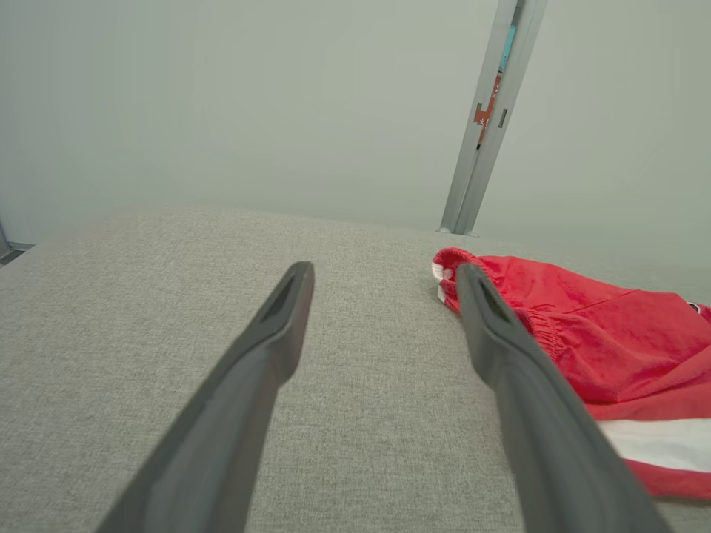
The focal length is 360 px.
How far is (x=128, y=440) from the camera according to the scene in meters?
0.198

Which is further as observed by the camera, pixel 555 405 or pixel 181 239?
pixel 181 239

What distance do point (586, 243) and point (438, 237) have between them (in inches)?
21.48

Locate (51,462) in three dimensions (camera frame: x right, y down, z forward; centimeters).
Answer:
(-15.3, 9.9, 18.5)

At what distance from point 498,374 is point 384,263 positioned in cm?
29.1

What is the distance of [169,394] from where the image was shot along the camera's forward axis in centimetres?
22.3

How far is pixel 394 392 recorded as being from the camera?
237mm

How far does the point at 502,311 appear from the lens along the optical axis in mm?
85

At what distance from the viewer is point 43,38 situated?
609mm

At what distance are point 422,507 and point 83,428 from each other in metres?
0.186

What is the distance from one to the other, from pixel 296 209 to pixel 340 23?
35.3 cm

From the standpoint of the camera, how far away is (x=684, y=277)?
1.475 ft

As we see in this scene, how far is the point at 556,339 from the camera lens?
0.733 ft

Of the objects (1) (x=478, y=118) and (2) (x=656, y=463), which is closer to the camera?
(2) (x=656, y=463)

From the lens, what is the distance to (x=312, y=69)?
0.628 m

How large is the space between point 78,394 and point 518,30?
74.9 centimetres

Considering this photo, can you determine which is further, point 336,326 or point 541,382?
point 336,326

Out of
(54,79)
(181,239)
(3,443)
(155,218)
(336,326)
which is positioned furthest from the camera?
(54,79)

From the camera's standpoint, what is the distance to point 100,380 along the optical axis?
227 millimetres

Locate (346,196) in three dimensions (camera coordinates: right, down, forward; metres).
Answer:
(-0.018, -0.147, 0.752)

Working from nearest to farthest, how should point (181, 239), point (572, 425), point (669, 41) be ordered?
point (572, 425) < point (181, 239) < point (669, 41)

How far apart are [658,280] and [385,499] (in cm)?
44.5

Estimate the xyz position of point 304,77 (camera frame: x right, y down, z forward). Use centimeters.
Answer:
(-9.1, -33.7, 63.5)
